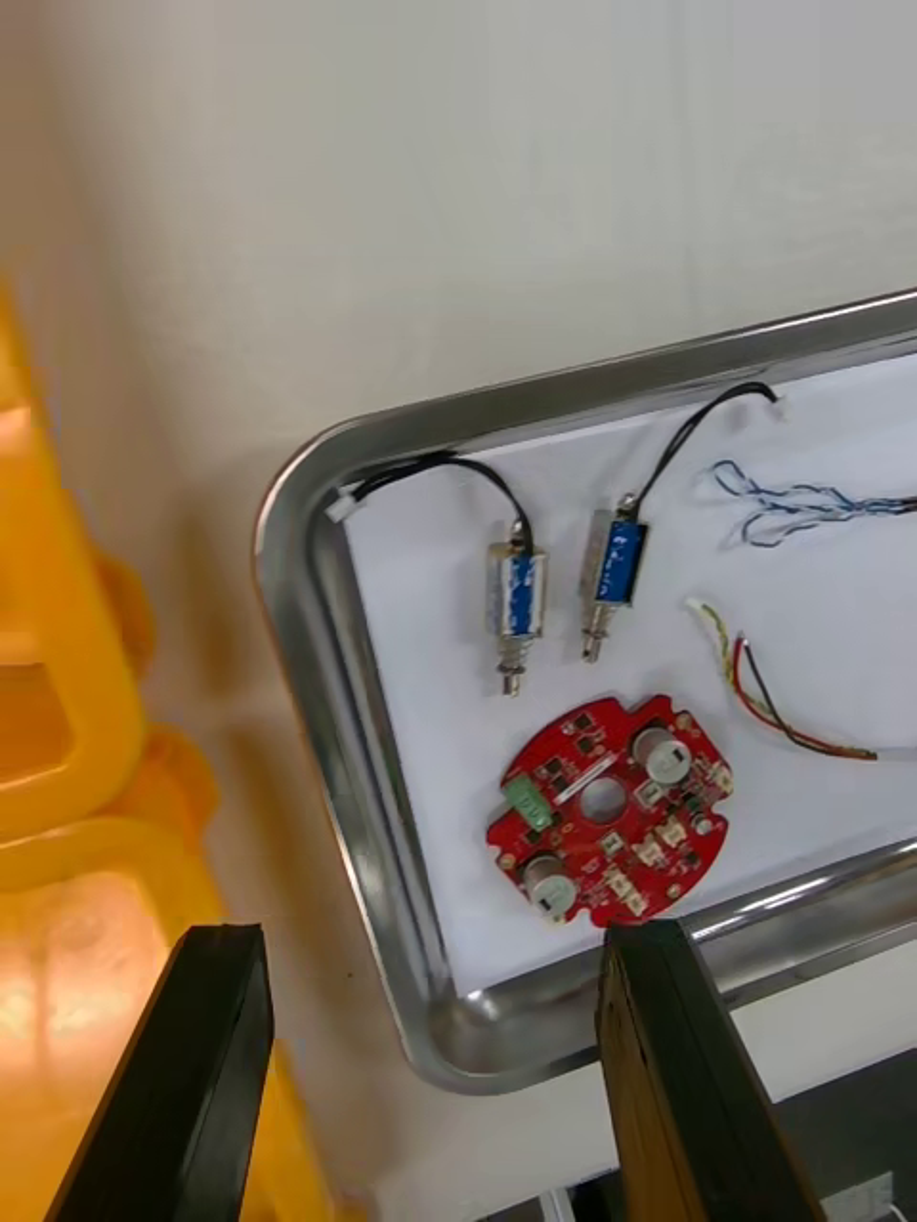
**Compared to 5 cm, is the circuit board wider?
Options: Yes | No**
Yes

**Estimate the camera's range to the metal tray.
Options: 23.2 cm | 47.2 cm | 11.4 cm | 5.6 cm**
23.2 cm

